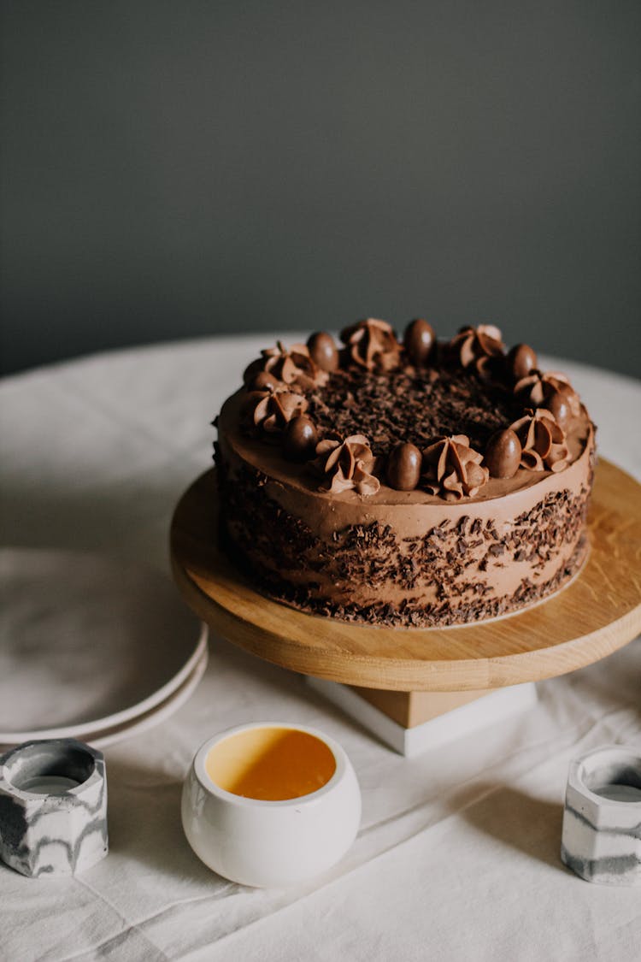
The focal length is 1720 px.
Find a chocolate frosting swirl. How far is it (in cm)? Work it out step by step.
Location: (293, 366)
Edges: (261, 351), (326, 381)
Apparent size = √((326 - 261)² + (381 - 351)²) = 72 px
Actual size ≈ 4.0 cm
Depth = focal length × actual size / apparent size = 1720 × 4.0 / 72 = 95.6 cm
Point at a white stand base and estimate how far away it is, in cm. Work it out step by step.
Location: (435, 725)
Edges: (310, 687), (535, 702)
Apparent size = √((535 - 310)² + (702 - 687)²) = 225 px
Actual size ≈ 11.8 cm
Depth = focal length × actual size / apparent size = 1720 × 11.8 / 225 = 90.2 cm
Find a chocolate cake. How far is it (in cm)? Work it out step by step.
Location: (404, 477)
Edges: (217, 466), (589, 486)
Apparent size = √((589 - 217)² + (486 - 466)²) = 373 px
Actual size ≈ 18.7 cm
Depth = focal length × actual size / apparent size = 1720 × 18.7 / 373 = 86.2 cm
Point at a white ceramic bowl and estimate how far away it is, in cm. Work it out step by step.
Location: (272, 820)
Edges: (182, 808), (358, 802)
Apparent size = √((358 - 182)² + (808 - 802)²) = 176 px
Actual size ≈ 8.0 cm
Depth = focal length × actual size / apparent size = 1720 × 8.0 / 176 = 78.2 cm
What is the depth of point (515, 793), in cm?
85.3
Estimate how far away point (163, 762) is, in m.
0.871
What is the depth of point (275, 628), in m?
0.847
